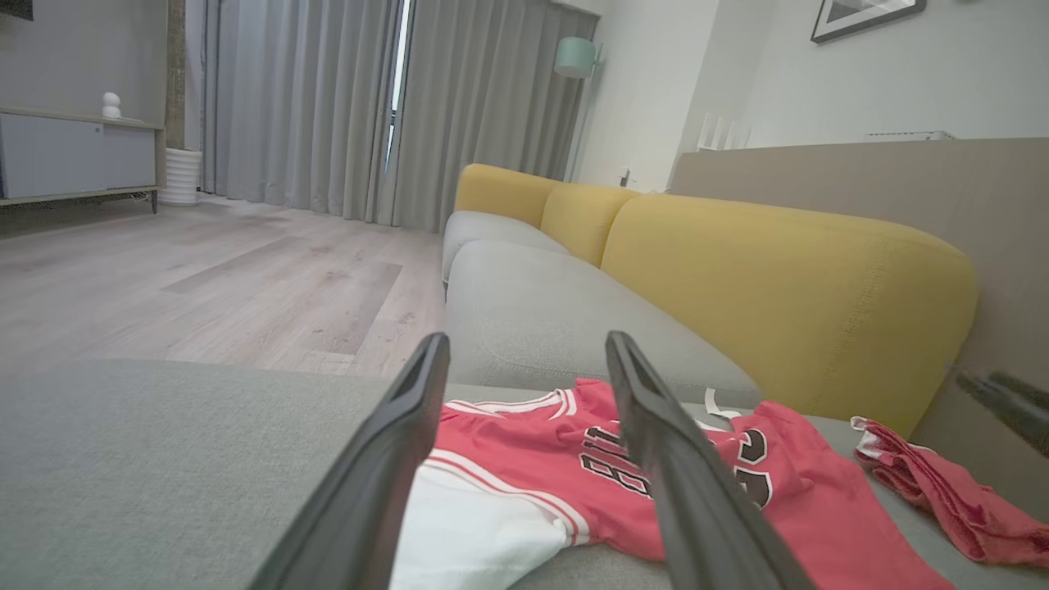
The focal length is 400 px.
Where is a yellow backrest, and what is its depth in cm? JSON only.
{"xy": [828, 296], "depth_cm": 70.6}
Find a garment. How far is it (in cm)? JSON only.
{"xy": [960, 498], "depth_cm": 34.2}
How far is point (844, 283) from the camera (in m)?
0.688
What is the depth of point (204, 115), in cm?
293.2
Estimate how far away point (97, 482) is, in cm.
22.7
